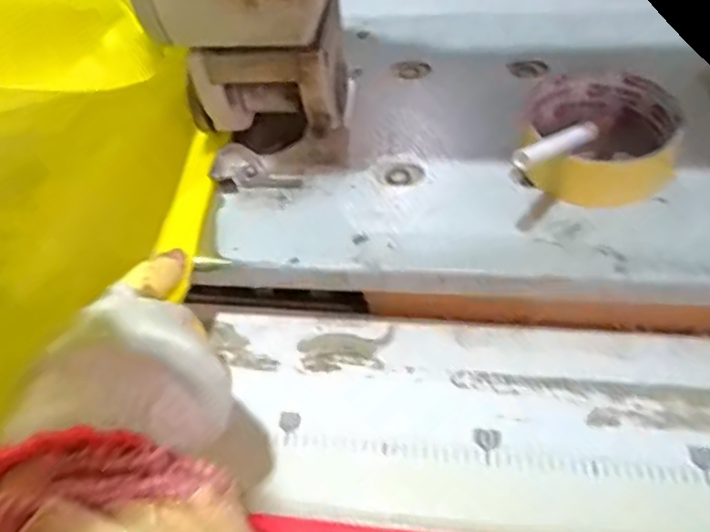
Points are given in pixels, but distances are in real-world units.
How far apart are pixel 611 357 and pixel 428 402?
0.100 meters

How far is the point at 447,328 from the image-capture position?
366 millimetres

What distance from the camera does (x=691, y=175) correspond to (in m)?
0.352

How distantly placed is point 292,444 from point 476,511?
96 millimetres

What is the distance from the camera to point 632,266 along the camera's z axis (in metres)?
0.319

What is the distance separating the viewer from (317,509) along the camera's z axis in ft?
1.013

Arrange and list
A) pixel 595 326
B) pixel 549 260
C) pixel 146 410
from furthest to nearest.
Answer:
pixel 595 326, pixel 549 260, pixel 146 410

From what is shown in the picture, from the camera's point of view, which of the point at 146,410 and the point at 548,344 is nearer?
the point at 146,410

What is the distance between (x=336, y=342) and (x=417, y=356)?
46 mm

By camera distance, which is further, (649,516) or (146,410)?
(649,516)

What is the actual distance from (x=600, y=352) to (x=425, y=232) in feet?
0.374

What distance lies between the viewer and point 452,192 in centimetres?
36.2

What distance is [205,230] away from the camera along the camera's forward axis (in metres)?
0.361

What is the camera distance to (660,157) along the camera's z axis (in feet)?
1.097

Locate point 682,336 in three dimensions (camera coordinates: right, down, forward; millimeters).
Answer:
(177, 38, 354)

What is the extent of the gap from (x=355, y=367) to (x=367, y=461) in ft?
0.176

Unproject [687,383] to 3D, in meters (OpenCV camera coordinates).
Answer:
(0.170, 0.060, 0.335)

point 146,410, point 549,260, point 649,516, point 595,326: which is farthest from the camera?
point 595,326

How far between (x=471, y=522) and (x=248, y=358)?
0.477 ft

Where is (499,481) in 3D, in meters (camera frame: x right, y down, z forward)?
(0.068, 0.102, 0.310)

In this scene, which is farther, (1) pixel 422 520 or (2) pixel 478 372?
(2) pixel 478 372

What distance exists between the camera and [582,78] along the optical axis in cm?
37.6

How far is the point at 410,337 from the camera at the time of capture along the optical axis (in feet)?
1.201
